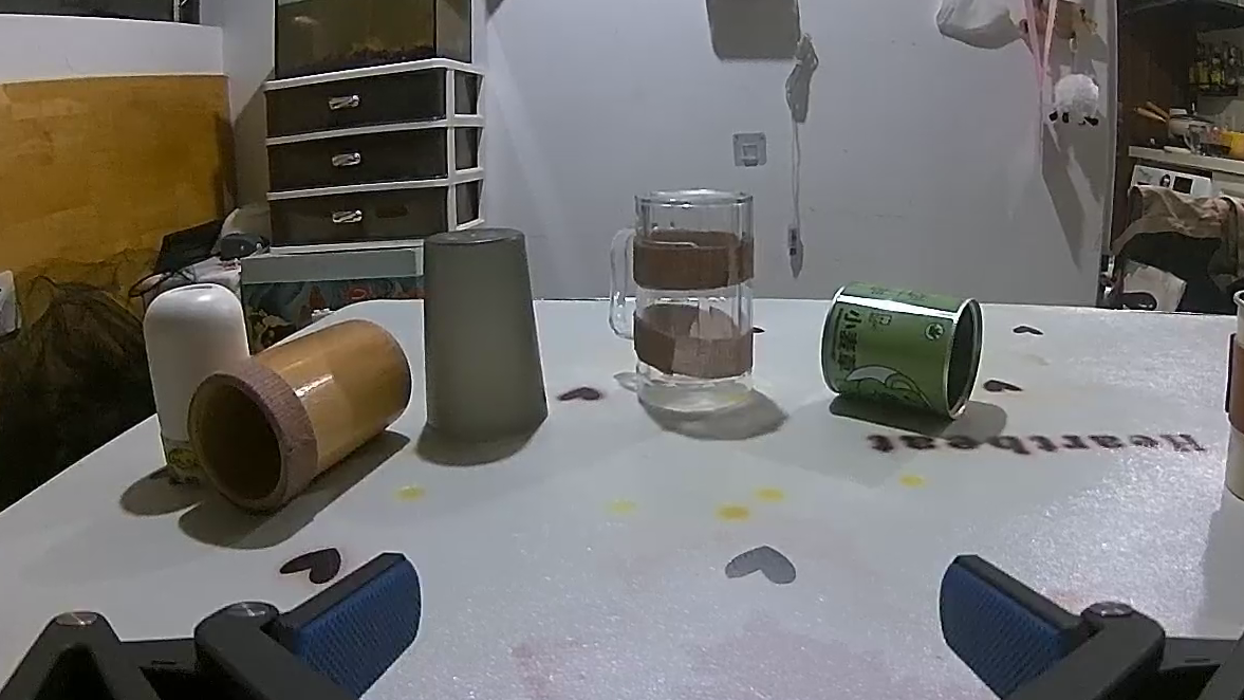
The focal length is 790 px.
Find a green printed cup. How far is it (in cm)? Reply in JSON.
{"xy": [902, 347], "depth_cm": 44.8}
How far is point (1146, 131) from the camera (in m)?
2.953
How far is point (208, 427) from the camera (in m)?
0.350
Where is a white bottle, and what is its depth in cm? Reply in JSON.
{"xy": [191, 328], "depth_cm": 36.1}
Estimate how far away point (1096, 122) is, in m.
1.183
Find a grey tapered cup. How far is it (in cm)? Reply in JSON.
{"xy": [484, 390], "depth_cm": 44.7}
